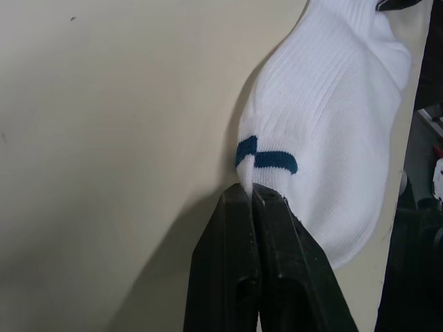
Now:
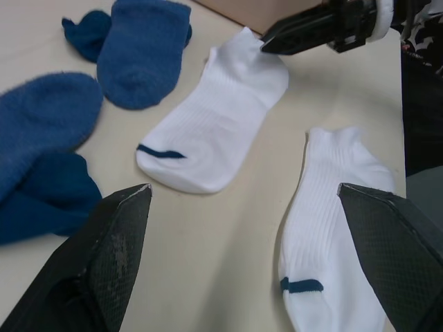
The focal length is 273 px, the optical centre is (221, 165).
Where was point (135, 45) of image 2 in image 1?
out of view
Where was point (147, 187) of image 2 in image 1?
on the gripper
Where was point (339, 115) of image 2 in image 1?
out of view
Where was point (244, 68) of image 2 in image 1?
out of view
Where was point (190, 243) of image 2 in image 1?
[86, 38]
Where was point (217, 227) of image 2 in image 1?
[146, 33]
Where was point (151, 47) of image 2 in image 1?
out of view
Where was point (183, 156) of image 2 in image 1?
out of view
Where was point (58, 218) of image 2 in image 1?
out of view
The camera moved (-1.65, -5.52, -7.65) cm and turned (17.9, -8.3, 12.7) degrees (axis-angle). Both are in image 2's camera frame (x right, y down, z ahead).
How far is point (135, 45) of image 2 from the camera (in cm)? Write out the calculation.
Same point in image 1: out of view, so can't triangulate
Depth ~ 28.4 cm
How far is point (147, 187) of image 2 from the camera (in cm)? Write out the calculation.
Same point in image 1: it moves with the camera, so can't triangulate
Depth ~ 9.7 cm
